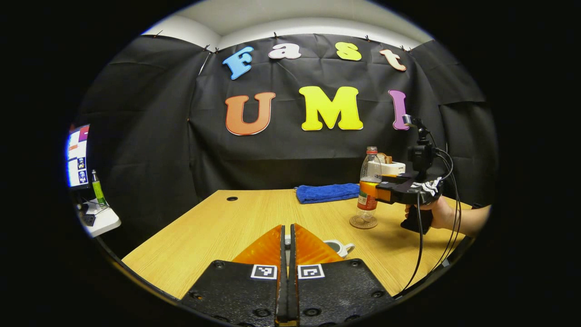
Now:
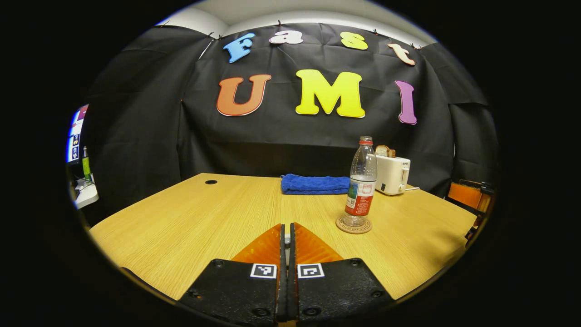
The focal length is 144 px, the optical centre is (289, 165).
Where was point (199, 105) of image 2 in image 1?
[208, 124]
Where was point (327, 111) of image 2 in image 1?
[330, 126]
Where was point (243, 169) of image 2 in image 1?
[258, 183]
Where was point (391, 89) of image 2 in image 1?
[385, 98]
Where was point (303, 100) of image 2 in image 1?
[308, 117]
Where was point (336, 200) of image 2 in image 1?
[346, 204]
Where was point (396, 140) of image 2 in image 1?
[392, 147]
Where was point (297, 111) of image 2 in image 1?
[303, 127]
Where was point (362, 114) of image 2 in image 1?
[360, 126]
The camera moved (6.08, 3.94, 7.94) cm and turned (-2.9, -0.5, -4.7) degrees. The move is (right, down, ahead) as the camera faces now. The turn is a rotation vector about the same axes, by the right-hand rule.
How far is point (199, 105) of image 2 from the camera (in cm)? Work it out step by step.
Match in image 1: (208, 124)
Lens distortion: too large to triangulate
Depth by eye ≈ 64.9 cm
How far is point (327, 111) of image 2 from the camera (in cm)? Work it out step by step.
Match in image 1: (330, 126)
Lens distortion: too large to triangulate
Depth by eye ≈ 61.9 cm
